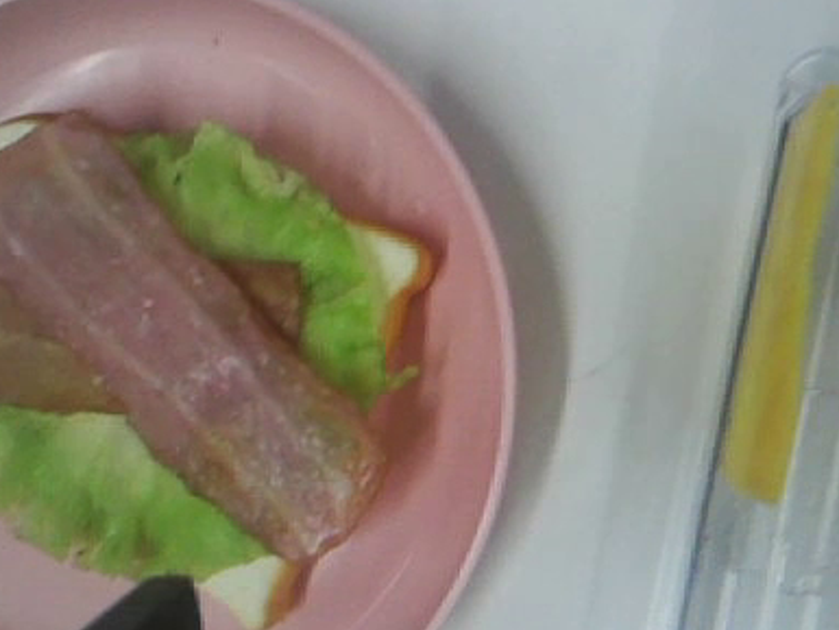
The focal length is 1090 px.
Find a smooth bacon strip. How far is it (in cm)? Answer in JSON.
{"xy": [219, 395], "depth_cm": 27.1}
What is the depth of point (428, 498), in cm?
29.3
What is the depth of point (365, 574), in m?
0.300
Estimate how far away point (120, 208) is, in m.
0.273
